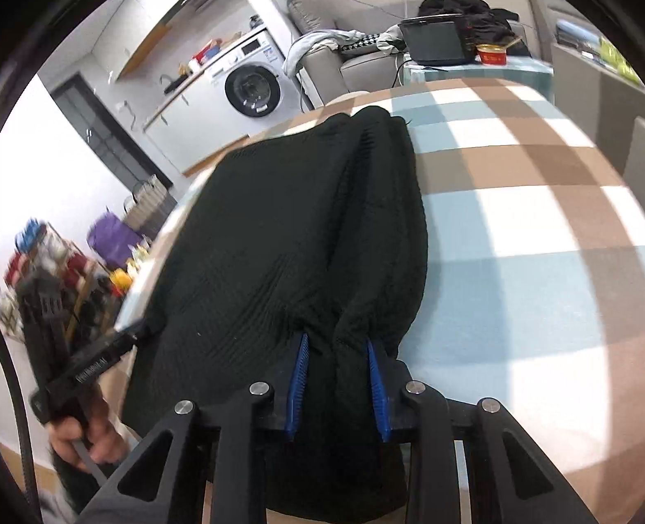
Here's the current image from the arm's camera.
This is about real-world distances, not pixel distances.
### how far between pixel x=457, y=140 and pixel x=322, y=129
15.8 centimetres.

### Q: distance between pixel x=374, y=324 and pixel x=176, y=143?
338.1 centimetres.

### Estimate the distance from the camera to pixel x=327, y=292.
14.6 centimetres.

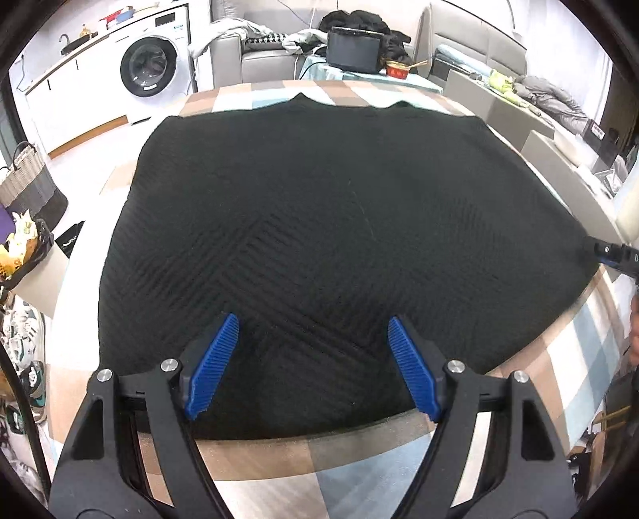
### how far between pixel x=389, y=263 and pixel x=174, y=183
18.3 centimetres.

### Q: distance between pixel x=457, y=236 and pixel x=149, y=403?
20.4 centimetres.

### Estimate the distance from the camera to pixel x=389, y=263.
14.9 centimetres.

